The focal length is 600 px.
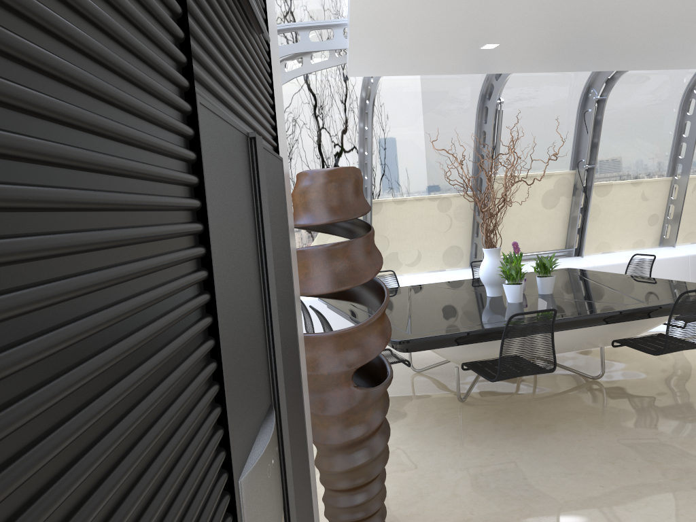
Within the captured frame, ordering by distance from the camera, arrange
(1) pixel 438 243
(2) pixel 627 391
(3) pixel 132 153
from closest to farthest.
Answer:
(3) pixel 132 153 → (2) pixel 627 391 → (1) pixel 438 243

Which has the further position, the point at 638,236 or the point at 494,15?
the point at 638,236

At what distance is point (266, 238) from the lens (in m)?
1.28

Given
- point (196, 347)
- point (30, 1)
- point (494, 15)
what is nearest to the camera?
point (30, 1)

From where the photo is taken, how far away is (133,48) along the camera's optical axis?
0.58 m

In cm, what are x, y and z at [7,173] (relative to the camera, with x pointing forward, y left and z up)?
(35, 20, 5)

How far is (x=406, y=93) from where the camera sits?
7138 millimetres

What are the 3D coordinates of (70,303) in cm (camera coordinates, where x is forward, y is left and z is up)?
(42, 19, -3)

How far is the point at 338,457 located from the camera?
280 centimetres

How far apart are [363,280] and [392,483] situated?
5.00 ft

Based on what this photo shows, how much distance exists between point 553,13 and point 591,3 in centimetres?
26

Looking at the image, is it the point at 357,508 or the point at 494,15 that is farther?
the point at 494,15

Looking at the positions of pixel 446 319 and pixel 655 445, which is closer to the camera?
pixel 655 445

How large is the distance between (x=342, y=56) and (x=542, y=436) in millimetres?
3845

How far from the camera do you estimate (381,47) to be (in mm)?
4812

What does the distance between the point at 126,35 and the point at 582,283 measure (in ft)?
18.8

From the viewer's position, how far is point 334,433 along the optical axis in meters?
2.77

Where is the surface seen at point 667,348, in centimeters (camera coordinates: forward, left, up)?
(440, -233, -64)

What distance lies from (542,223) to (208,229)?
8.02m

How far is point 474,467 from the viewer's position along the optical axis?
369 centimetres

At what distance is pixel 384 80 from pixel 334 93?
23.5 inches

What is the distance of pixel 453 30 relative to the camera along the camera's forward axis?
4.50 meters

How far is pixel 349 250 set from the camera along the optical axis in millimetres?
2688
